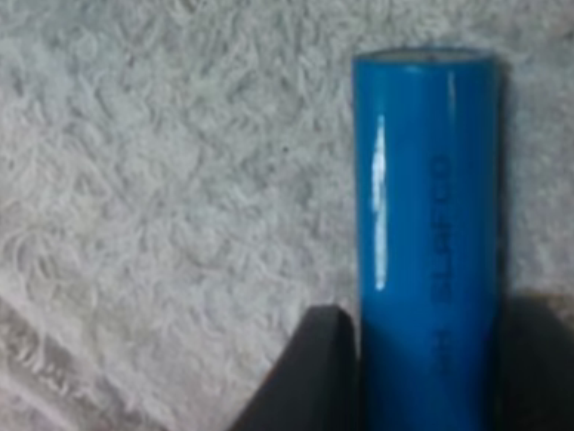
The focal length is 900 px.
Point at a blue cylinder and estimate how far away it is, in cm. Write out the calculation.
Location: (425, 102)
Edge pixels: (358, 242), (496, 242)
Apparent span = 496 - 358 = 138 px
True span ≈ 1.4 cm
Distance from the camera = focal length * true span / apparent span = 900 * 1.4 / 138 = 9.1 cm
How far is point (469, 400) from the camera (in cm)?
9.2
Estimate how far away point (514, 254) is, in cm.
12.0
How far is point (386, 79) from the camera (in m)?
0.090
